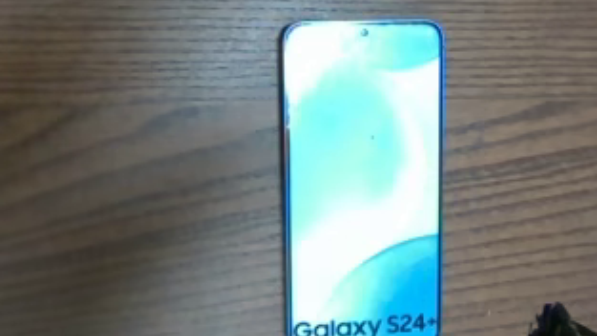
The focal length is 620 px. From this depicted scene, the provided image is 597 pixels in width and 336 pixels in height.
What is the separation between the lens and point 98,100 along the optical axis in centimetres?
27.2

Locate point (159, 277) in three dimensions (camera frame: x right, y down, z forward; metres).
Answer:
(-0.066, 0.051, 0.290)

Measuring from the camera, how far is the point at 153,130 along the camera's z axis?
27.9 centimetres

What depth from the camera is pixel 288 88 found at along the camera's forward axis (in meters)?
0.281

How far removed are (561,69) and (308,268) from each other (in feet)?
0.524

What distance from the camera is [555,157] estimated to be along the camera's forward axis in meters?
0.324

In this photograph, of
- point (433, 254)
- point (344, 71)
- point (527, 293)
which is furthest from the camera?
point (527, 293)

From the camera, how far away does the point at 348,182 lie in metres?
0.294

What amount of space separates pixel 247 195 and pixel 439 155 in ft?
0.306

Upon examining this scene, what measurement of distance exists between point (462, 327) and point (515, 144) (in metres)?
0.096

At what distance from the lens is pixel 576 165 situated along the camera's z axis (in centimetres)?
32.7

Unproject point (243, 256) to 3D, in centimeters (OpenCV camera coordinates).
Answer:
(-2.7, 4.2, 29.7)

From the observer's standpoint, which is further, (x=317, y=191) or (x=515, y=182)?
(x=515, y=182)

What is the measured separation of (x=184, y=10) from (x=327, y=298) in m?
0.150

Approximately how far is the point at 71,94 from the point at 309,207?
0.395 feet

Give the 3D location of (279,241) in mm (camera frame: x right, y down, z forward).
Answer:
(-10, 35, 300)

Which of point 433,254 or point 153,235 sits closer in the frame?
point 153,235

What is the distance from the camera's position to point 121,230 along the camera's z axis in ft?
0.929

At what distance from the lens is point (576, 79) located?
32.0 centimetres

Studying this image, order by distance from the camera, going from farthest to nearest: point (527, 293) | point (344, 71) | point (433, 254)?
1. point (527, 293)
2. point (433, 254)
3. point (344, 71)

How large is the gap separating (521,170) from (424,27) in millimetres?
90

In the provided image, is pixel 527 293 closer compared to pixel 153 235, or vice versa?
pixel 153 235

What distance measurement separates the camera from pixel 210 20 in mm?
277
